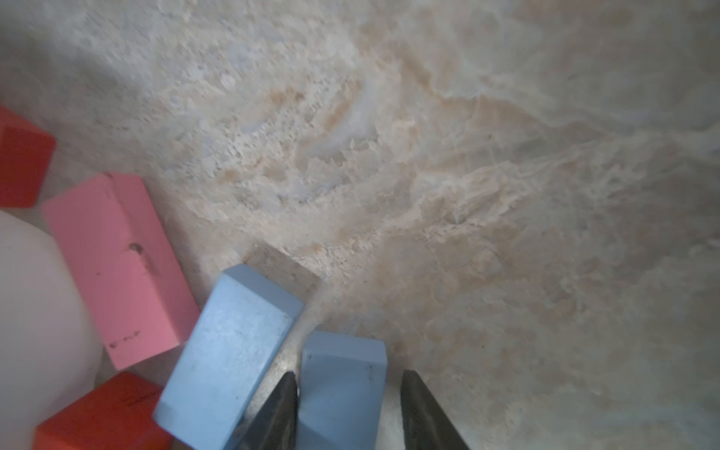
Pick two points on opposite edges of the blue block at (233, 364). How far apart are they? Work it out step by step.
Real size ≈ 2.9 cm
Opposite edges: (189, 339), (260, 379)
Apparent size = √((260 − 189)² + (379 − 339)²) = 81 px
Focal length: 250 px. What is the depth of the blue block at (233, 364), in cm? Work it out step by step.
Depth = focal length × real size ÷ apparent size = 250 × 2.9 ÷ 81 = 9.0 cm
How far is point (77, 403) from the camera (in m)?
0.089
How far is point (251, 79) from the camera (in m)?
0.096
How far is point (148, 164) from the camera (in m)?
0.102
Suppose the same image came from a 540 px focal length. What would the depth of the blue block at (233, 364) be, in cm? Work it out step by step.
Depth = focal length × real size ÷ apparent size = 540 × 2.9 ÷ 81 = 19.3 cm
